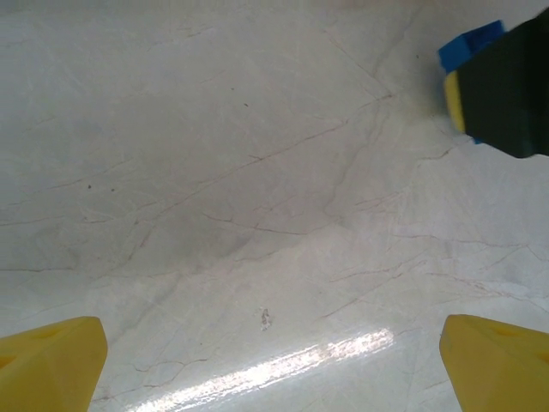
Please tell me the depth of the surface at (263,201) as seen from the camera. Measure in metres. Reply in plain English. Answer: The distance between the lens and the surface at (263,201) is 0.193 metres.
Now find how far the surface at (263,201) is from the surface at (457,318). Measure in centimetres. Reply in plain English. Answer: The real-world distance between the surface at (457,318) and the surface at (263,201) is approximately 12.3 centimetres.
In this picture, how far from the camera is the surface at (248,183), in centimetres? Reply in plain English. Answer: The surface at (248,183) sits 19.2 centimetres from the camera.
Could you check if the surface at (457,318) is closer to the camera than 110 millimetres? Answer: Yes
